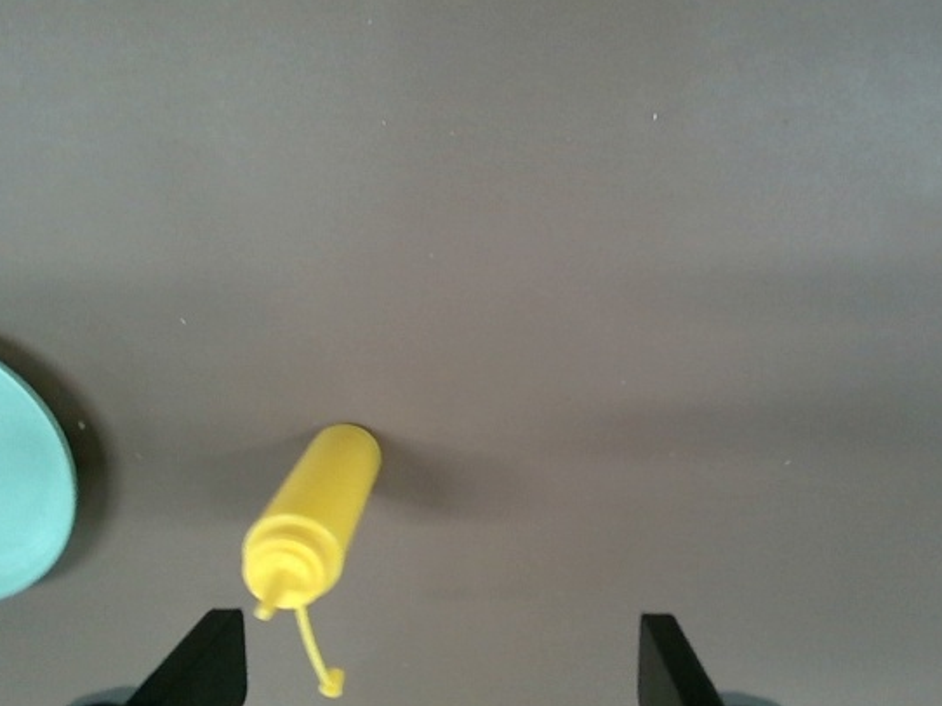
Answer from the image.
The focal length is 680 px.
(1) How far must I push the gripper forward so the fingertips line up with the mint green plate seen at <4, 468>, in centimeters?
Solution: Approx. 29.0 cm.
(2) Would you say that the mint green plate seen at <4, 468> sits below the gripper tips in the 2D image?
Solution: No.
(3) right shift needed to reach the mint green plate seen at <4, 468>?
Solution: No
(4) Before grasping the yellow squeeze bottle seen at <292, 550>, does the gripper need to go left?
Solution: Yes
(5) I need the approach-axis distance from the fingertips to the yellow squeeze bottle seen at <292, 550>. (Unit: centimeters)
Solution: Around 14.6 cm forward.
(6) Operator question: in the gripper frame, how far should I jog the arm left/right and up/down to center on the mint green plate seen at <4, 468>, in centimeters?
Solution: Move 31.8 cm left and 3.1 cm down.
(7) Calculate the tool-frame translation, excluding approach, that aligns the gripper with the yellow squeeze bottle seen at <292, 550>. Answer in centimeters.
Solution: You'd move 8.1 cm left and 3.5 cm down.
